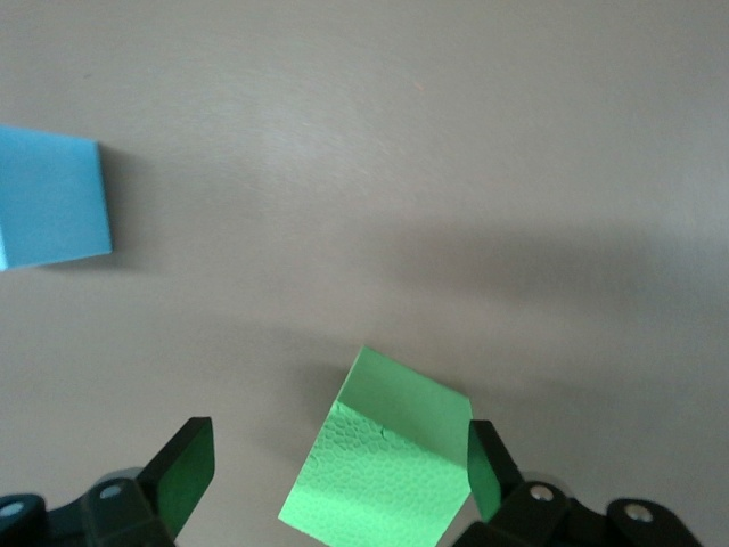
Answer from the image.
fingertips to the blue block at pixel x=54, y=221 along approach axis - 1.7 inches
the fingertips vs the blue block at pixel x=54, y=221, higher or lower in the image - lower
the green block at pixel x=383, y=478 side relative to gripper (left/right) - right
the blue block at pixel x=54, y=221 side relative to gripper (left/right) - left
